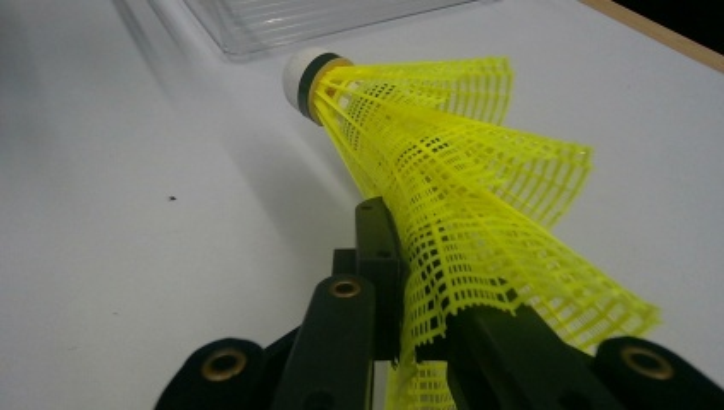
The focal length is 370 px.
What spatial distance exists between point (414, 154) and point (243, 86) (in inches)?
6.04

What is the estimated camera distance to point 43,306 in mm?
124

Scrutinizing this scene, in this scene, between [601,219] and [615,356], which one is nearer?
[615,356]

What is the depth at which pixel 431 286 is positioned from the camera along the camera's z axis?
0.072 meters

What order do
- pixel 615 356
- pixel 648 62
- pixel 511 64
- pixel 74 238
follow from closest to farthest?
pixel 615 356
pixel 74 238
pixel 511 64
pixel 648 62

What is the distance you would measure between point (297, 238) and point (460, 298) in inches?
3.75

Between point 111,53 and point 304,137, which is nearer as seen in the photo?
point 304,137

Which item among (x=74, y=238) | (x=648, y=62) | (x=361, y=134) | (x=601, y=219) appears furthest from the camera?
(x=648, y=62)

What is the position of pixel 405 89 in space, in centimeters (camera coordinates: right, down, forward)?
(1.3, -3.3, 10.6)

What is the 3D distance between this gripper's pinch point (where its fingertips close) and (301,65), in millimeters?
65

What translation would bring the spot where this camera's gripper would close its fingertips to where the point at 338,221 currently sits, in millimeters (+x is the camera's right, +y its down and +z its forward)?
(-18, 0, 47)

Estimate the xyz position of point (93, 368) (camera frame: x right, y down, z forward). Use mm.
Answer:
(-84, 51, 115)

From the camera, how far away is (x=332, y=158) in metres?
0.182

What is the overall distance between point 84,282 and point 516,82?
254mm

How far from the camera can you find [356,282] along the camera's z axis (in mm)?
72

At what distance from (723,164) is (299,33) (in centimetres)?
26.9

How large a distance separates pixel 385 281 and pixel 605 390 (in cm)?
3.9

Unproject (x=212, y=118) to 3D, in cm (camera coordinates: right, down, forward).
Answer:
(-7.6, -4.4, 19.0)

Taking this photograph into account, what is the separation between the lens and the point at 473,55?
0.258 meters

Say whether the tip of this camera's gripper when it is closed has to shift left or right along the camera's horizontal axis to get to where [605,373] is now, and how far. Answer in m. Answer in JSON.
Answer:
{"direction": "right", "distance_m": 0.028}

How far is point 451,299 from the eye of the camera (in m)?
0.067

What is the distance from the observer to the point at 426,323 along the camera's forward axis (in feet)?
0.234

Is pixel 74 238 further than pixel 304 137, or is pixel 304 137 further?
pixel 304 137

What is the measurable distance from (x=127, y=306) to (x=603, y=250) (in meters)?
0.194

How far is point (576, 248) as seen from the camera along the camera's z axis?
0.165 metres

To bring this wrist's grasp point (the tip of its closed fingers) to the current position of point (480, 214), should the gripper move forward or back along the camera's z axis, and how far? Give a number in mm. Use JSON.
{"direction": "back", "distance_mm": 33}

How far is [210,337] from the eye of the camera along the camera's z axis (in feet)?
0.408
